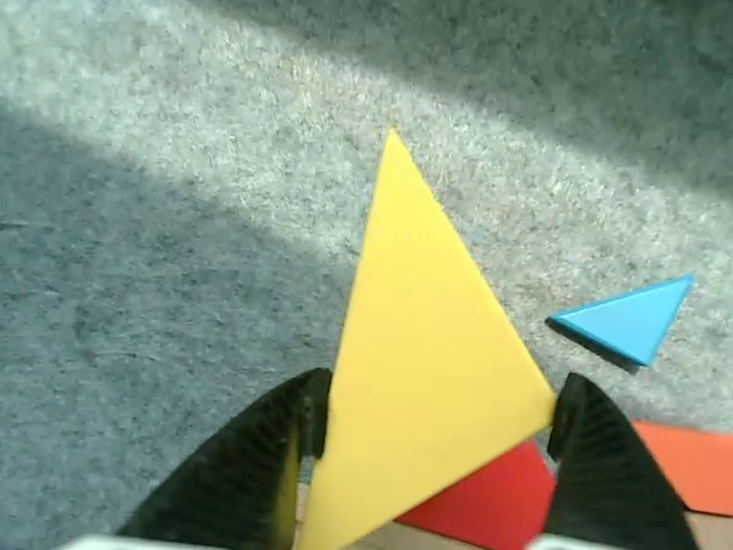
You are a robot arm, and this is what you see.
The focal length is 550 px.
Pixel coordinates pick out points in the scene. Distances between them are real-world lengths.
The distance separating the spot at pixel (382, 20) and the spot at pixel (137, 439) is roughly 17.7 centimetres.
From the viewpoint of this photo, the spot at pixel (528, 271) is 19.1 centimetres away.
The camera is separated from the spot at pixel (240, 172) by 20.3 centimetres.
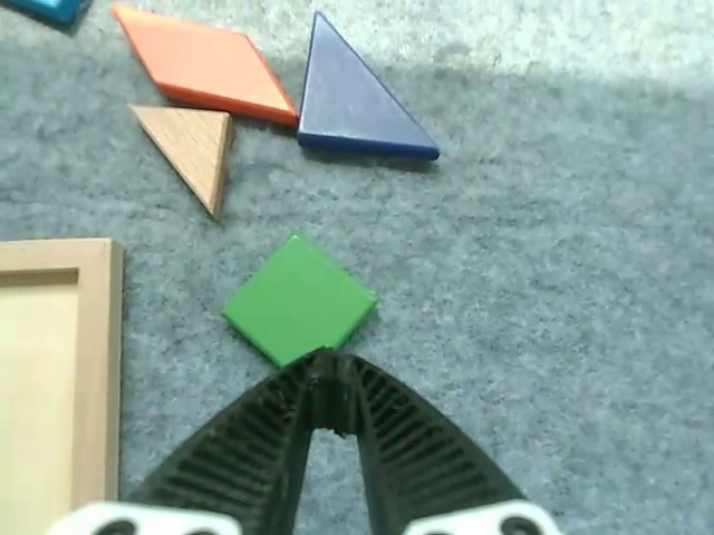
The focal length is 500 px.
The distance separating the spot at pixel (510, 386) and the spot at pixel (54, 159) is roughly 17.2 centimetres.
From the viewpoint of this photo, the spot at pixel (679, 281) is 17.3 centimetres away.
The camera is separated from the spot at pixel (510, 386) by 16.5 centimetres.
